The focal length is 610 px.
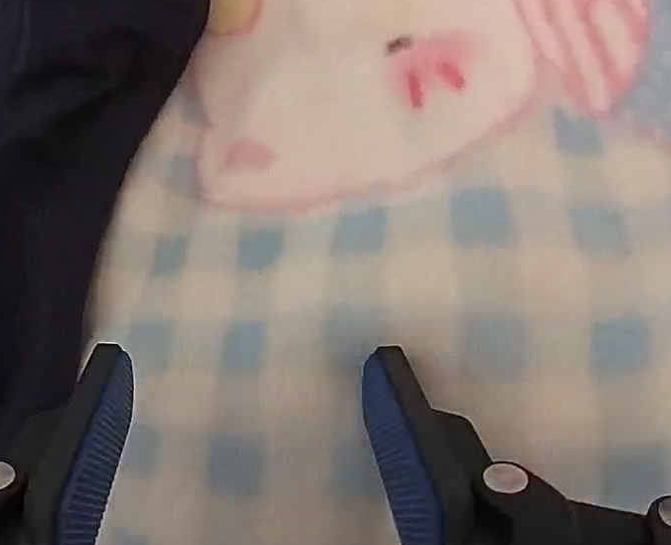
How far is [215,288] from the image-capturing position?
0.156 metres

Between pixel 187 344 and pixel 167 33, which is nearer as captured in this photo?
pixel 187 344

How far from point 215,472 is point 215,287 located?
0.048 m

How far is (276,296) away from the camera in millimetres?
147

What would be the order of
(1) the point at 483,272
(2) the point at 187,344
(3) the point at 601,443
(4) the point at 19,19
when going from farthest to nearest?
(4) the point at 19,19, (2) the point at 187,344, (1) the point at 483,272, (3) the point at 601,443

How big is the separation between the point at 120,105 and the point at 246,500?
128 millimetres

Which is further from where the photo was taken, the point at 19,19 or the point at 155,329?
the point at 19,19

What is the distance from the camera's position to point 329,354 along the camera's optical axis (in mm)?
135

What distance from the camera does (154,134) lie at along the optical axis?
184 mm

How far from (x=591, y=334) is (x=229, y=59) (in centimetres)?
14.1

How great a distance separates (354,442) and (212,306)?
5.3 cm

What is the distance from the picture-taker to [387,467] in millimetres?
103

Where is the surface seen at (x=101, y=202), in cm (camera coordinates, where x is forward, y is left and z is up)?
(17.5, 7.1, 2.1)

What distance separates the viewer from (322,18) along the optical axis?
190 millimetres

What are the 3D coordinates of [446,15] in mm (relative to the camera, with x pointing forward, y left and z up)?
(175, -36, 78)

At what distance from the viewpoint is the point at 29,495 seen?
72 millimetres

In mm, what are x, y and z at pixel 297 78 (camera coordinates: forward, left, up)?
(181, 11, 59)

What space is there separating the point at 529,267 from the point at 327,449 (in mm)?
57

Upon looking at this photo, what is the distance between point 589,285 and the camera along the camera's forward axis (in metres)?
0.122

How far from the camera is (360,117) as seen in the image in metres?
0.165

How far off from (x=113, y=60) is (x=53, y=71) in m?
0.021

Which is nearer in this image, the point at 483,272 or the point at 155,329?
the point at 483,272

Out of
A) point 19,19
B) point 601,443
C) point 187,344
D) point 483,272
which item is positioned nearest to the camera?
point 601,443
